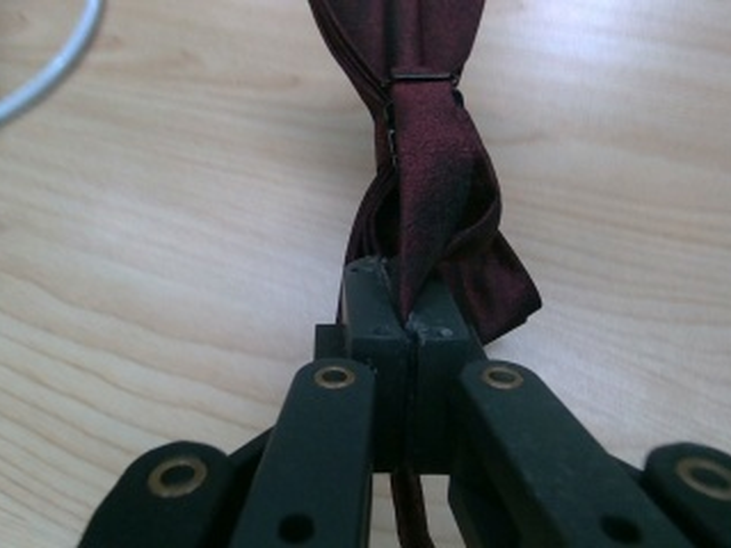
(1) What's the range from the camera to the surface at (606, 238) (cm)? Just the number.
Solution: 17.1
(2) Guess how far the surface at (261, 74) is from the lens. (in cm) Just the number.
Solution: 20.1
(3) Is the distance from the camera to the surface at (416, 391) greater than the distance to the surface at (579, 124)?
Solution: No.
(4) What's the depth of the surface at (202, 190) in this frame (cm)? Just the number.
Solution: 18.6
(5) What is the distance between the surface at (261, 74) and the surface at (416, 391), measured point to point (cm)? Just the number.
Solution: 16.5
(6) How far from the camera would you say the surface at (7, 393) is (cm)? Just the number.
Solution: 16.4
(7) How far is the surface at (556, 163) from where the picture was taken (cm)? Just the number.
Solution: 18.1
